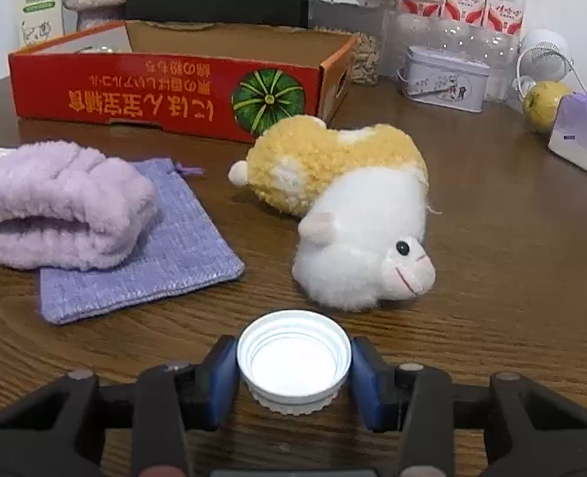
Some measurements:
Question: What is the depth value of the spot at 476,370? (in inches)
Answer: 7.1

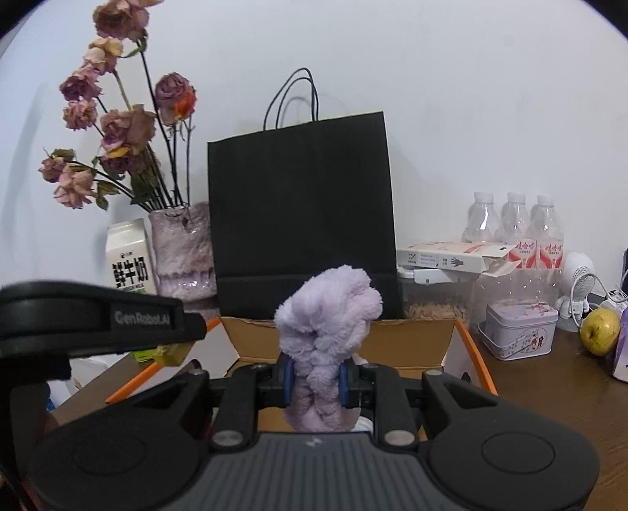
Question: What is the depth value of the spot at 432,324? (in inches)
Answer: 13.3

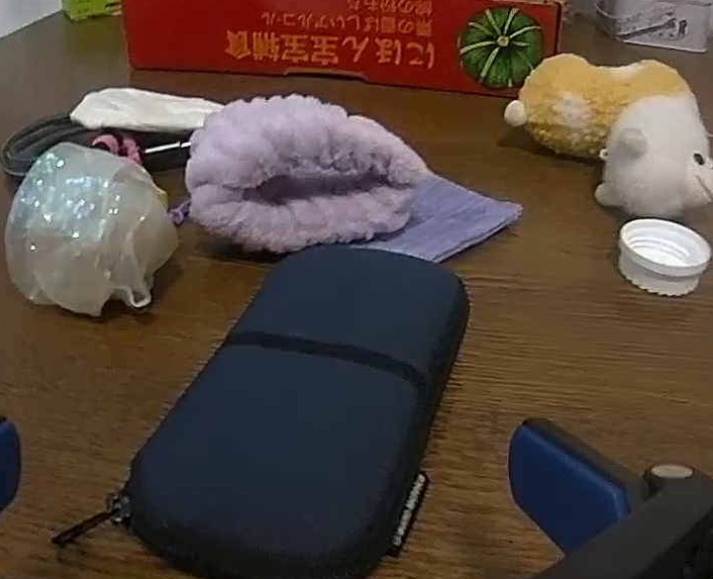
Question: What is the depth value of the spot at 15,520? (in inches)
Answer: 7.8

